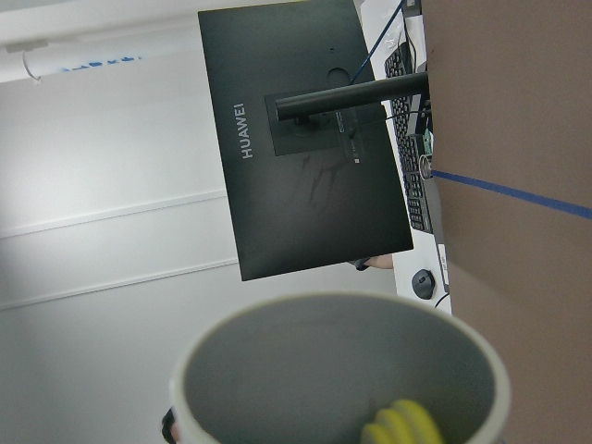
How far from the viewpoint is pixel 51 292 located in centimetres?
257.6

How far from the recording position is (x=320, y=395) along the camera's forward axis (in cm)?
17.1

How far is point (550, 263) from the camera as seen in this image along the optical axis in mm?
445

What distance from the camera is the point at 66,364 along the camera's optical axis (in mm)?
2649

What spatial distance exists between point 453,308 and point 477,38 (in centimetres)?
43.3

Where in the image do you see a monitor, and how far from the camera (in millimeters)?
(305,167), 780 millimeters

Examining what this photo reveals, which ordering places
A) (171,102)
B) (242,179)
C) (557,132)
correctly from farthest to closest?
(171,102) > (242,179) > (557,132)

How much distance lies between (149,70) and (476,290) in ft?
7.598

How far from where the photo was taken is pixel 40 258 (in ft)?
8.332

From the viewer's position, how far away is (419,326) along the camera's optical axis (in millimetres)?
160

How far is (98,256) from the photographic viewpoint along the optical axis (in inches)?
101.12

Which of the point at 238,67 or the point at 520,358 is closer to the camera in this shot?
the point at 520,358

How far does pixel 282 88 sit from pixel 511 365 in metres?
0.594

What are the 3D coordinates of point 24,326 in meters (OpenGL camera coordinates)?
(-1.658, -0.642, -2.593)

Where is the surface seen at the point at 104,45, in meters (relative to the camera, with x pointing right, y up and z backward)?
(-0.882, 0.804, -1.961)

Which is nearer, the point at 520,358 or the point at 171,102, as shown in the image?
the point at 520,358

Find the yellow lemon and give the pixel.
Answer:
[400, 426]

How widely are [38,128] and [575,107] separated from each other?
8.861 ft

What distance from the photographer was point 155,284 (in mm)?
2624
